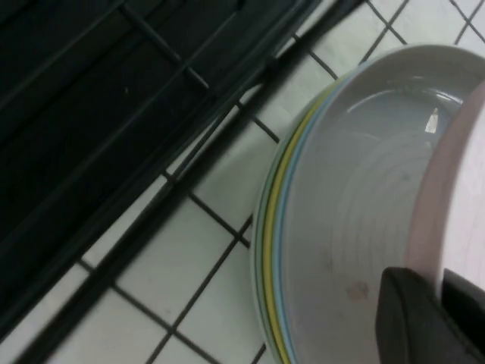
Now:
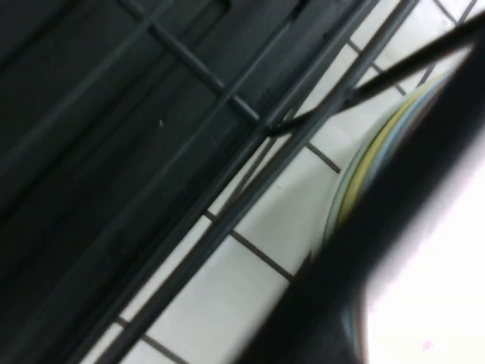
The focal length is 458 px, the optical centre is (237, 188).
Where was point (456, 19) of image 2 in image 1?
[387, 20]
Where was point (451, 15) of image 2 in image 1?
[382, 17]
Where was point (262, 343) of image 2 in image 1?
on the gripper
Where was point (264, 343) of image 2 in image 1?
on the gripper
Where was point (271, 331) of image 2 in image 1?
on the gripper
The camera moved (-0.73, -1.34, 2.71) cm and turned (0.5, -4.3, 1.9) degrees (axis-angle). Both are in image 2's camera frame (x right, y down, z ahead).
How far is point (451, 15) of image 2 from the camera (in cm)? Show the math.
Match in image 1: (382, 17)
Lens distortion: small
Corrected for the turn = (382, 17) rotated by (-0.5, 4.3, -1.9) degrees = (414, 12)
Parallax in x = 414 - 451 = -37 px
Pixels from centre = 414 - 237 = 177 px
Depth = (focal length * move right - pixels from centre * move ahead) / parallax = (458 * (-0.73) - 177 * 2.71) / (-37) = (-334.34 - 479.67) / (-37) = -814.01 / (-37) = 22.0 cm
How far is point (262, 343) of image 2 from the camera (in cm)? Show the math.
Match in image 1: it moves with the camera, so can't triangulate
Depth ~ 7.9 cm
